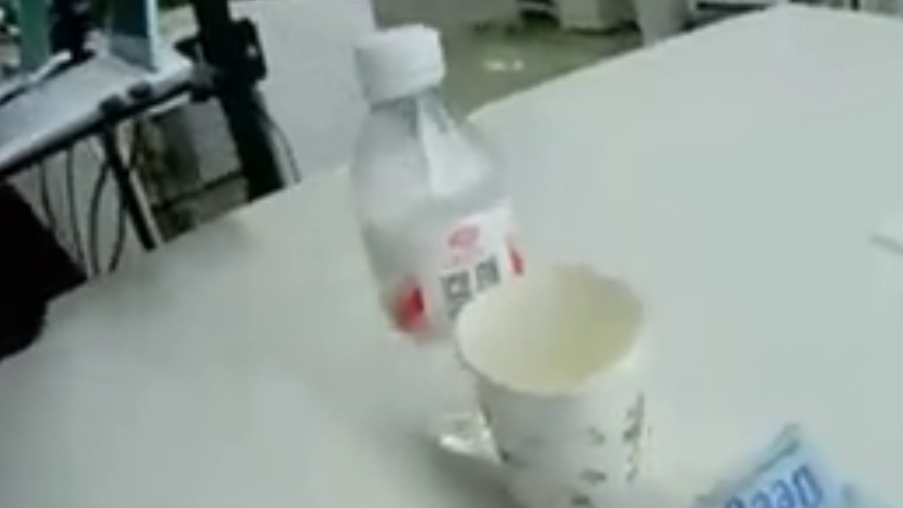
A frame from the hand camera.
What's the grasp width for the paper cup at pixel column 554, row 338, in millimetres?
about 55 millimetres
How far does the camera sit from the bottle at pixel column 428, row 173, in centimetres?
about 26.3 centimetres
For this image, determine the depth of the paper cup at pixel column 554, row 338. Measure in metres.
about 0.256 metres
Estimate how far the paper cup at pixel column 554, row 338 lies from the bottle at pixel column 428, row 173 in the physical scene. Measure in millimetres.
about 74 millimetres
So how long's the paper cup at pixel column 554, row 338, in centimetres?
about 9.4 centimetres
